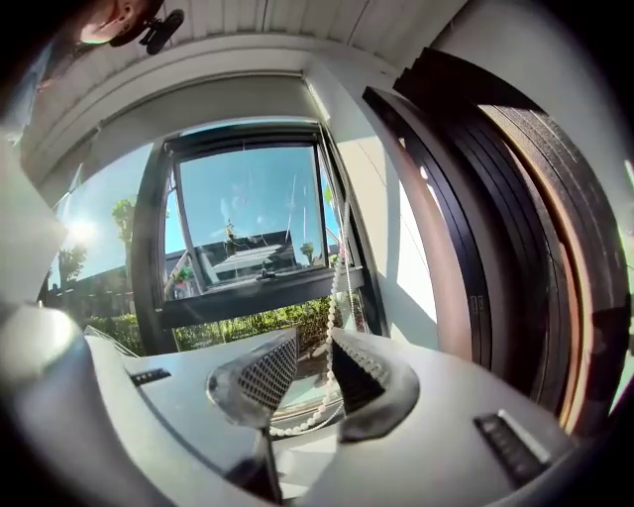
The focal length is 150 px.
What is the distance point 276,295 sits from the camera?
519 millimetres

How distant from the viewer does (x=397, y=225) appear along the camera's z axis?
1.444ft

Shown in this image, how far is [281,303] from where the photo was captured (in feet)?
1.711

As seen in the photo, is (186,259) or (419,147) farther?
(186,259)

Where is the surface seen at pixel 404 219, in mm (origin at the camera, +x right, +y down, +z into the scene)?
(266, -108, 408)

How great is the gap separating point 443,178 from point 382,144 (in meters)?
0.227

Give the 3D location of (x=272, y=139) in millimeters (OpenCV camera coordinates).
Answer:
(-238, -631, 676)

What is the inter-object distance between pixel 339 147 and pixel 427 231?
59.4 cm

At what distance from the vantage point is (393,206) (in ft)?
1.437

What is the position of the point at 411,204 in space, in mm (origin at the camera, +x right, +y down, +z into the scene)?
(274, -146, 377)

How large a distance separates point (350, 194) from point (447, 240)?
0.432 meters

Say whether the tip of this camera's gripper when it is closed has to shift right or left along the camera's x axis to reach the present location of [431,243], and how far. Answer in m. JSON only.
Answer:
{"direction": "right", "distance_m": 0.324}

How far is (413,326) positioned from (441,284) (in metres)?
0.185

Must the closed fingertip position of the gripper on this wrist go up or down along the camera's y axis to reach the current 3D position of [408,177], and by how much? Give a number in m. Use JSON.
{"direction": "up", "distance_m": 0.288}

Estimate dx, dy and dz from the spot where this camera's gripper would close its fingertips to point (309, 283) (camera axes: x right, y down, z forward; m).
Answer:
(-0.020, 0.055, 0.443)

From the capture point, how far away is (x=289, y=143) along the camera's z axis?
731 millimetres

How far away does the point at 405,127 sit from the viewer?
360 mm

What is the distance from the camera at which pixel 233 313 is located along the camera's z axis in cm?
47.4

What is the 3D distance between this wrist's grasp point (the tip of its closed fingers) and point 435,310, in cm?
42.8

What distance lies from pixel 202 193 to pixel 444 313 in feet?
3.773

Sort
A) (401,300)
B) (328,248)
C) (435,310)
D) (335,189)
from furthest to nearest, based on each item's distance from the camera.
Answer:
(328,248), (335,189), (401,300), (435,310)

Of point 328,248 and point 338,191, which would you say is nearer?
point 338,191

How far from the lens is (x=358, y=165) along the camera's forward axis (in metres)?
0.560

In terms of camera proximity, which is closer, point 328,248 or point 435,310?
point 435,310

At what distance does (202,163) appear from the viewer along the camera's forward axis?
63.0cm

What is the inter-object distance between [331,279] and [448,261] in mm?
395

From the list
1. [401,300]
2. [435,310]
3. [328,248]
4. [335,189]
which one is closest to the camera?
[435,310]
